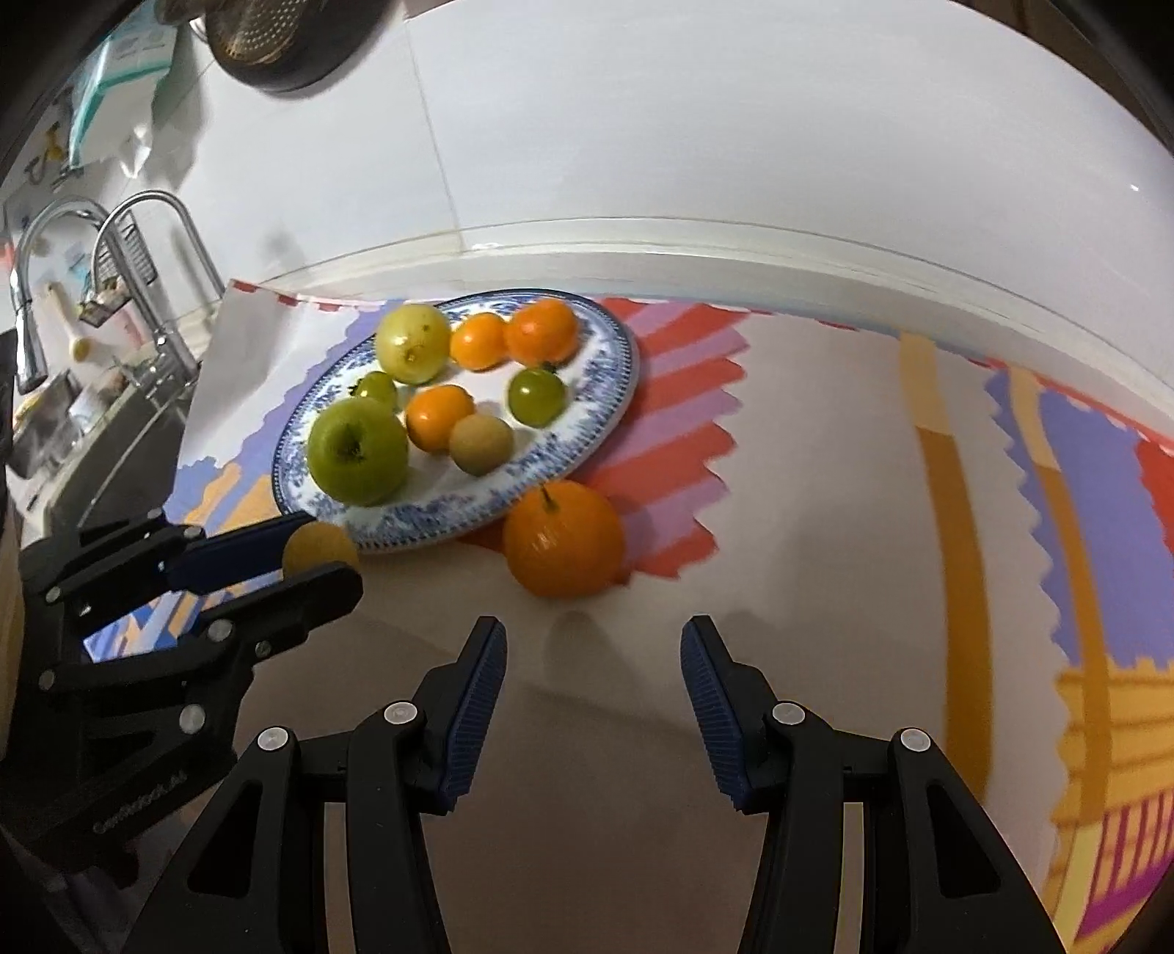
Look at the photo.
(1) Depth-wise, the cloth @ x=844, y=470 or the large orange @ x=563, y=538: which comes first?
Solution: The large orange.
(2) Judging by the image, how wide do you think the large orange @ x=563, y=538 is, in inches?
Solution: Approx. 1.6 inches.
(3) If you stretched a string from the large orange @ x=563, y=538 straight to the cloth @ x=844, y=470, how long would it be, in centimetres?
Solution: Approx. 12.8 centimetres.
